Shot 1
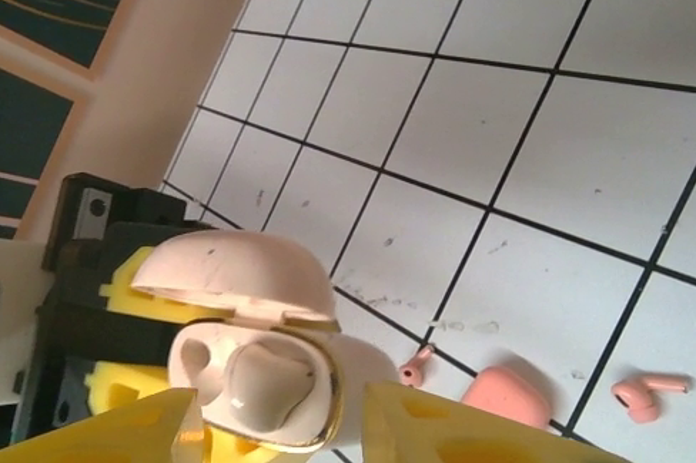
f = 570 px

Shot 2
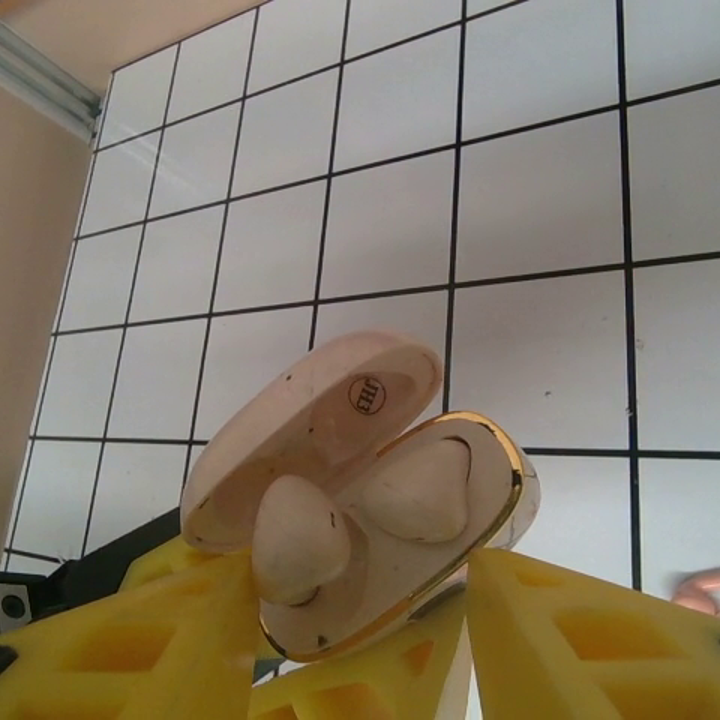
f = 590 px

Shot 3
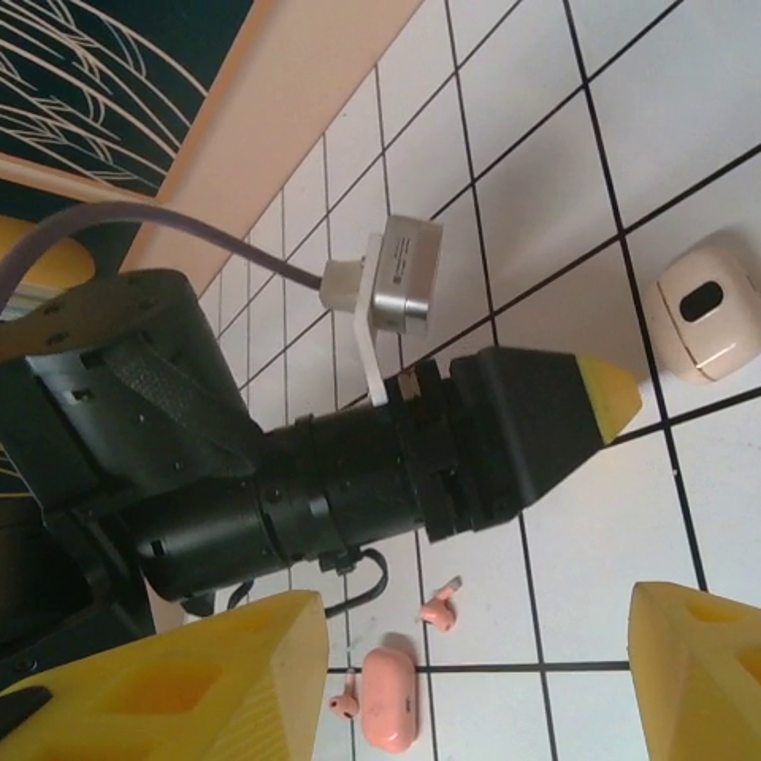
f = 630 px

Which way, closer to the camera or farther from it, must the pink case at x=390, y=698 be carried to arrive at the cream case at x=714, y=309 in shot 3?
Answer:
closer
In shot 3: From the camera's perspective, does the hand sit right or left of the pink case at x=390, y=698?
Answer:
right
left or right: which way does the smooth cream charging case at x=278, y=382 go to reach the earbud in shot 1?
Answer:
right
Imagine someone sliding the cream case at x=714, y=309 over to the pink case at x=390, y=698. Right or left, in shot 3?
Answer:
left
